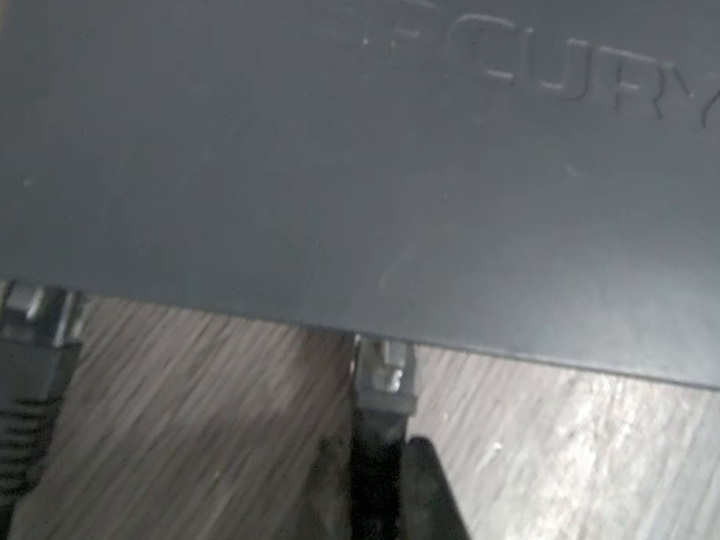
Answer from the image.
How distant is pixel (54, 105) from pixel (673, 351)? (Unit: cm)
Pixel (673, 351) and pixel (54, 105) sit about 11.5 cm from each other.
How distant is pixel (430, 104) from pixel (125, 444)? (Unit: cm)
Pixel (125, 444) and pixel (430, 104) sit about 8.1 cm from each other.
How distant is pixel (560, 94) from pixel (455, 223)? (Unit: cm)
Pixel (455, 223) and pixel (560, 94) sit about 3.3 cm from each other.
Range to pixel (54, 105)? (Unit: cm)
Measured from the camera, pixel (54, 105) is 8.5 cm away.
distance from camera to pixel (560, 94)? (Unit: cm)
Pixel (560, 94) appears at a camera distance of 9.9 cm.
